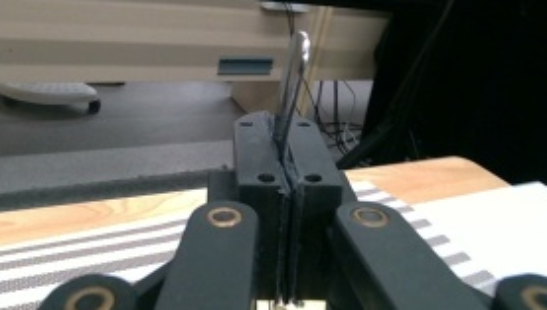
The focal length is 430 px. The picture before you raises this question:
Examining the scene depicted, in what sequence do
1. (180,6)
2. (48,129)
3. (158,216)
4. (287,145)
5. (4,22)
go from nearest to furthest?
1. (287,145)
2. (158,216)
3. (4,22)
4. (180,6)
5. (48,129)

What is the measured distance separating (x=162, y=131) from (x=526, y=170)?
1255 millimetres

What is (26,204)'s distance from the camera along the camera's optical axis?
3.888 ft

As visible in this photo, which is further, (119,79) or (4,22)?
(119,79)

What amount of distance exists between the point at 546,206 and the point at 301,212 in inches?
20.79

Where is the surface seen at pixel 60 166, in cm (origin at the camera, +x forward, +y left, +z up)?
(137.1, 71.4, -4.1)

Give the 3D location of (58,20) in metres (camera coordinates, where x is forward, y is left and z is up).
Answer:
(1.106, 0.596, 0.371)

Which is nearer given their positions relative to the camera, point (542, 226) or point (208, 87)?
point (542, 226)

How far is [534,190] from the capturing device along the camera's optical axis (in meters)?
0.546

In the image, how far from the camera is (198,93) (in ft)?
6.955

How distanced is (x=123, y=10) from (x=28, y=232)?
0.996 metres

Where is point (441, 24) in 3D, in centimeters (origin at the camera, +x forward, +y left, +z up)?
(131.5, -49.9, 39.3)

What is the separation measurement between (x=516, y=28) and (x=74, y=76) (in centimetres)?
131.1

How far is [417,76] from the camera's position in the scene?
55.05 inches

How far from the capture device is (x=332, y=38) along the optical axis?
5.271ft

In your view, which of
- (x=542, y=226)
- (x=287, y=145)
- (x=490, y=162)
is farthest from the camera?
(x=490, y=162)

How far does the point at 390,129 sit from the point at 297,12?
507 mm

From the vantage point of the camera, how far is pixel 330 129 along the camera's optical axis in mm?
1930

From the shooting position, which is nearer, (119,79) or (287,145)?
(287,145)

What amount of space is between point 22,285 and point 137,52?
1.108m

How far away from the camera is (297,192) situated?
0.271 feet

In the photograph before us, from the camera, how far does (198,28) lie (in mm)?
1318

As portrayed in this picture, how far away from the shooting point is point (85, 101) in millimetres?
1656
